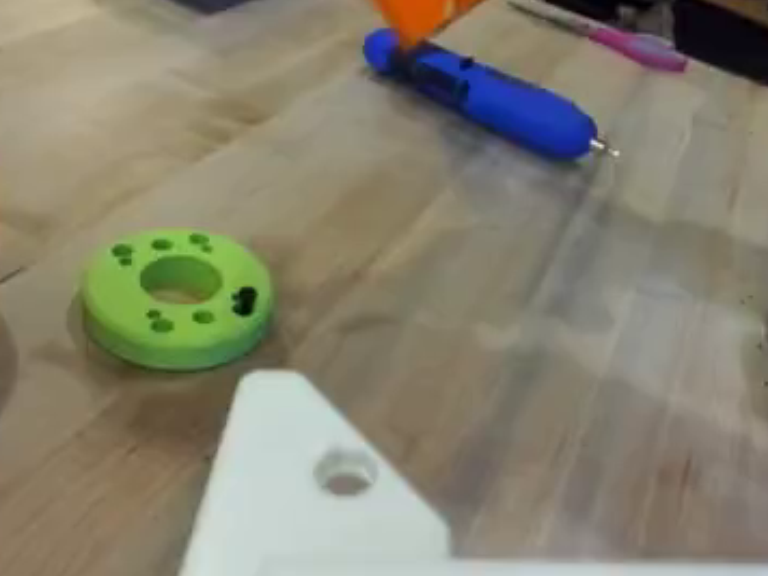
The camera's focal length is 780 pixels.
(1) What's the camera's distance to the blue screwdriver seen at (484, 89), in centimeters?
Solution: About 61 cm from the camera.
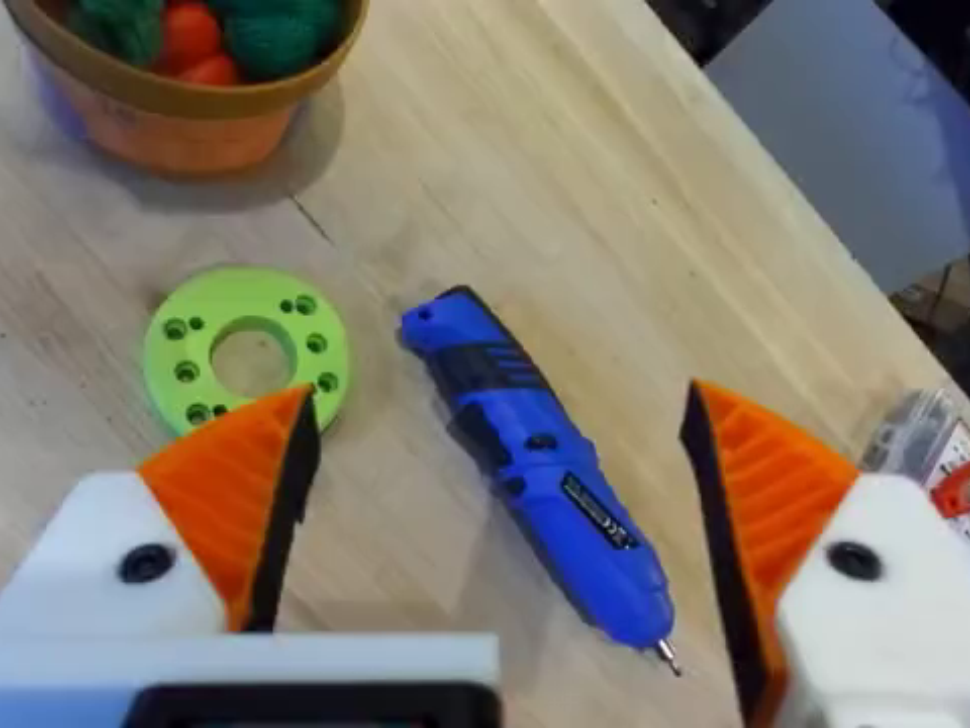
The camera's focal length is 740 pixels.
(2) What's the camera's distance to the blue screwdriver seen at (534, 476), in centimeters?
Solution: About 35 cm from the camera.
